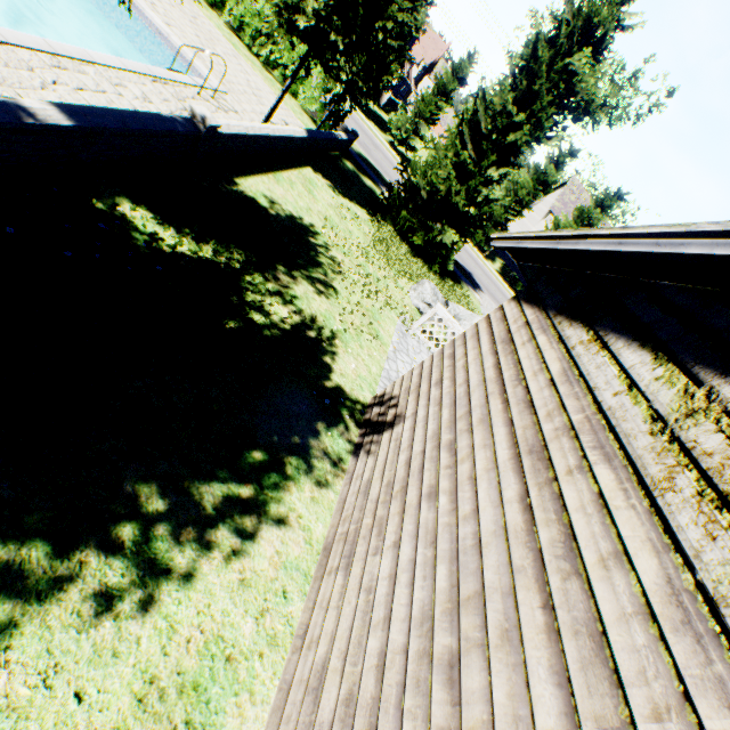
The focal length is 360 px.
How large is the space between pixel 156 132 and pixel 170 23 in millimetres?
8889

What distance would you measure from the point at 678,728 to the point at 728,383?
1.90 meters

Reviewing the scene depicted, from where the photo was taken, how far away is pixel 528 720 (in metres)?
1.88

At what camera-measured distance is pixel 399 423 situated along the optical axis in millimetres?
5461

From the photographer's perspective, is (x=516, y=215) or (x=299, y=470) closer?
(x=299, y=470)

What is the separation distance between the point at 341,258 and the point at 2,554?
906 centimetres

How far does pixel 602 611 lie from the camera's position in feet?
6.45

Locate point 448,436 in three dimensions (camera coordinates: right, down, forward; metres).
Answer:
(0.98, 0.83, 4.25)

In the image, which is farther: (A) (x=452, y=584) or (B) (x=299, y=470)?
(B) (x=299, y=470)

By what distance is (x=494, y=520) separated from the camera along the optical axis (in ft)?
9.59

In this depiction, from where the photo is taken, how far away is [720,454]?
208 cm

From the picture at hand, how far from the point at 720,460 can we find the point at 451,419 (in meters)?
2.60

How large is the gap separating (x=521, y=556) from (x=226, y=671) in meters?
2.77

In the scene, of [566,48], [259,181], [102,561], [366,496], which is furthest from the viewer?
[566,48]

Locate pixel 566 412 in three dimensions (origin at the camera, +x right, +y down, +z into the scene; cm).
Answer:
(175, 41, 317)

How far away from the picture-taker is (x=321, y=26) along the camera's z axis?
369 inches

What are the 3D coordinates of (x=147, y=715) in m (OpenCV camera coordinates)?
(-1.63, 2.62, 2.73)

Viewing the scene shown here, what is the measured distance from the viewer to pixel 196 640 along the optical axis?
319cm

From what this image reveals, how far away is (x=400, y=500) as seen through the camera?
160 inches

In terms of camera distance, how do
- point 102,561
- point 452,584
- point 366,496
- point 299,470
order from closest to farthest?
point 452,584 → point 102,561 → point 366,496 → point 299,470

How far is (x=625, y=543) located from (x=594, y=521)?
0.22 metres

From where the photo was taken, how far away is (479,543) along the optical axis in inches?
113

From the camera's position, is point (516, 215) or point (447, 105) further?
point (516, 215)
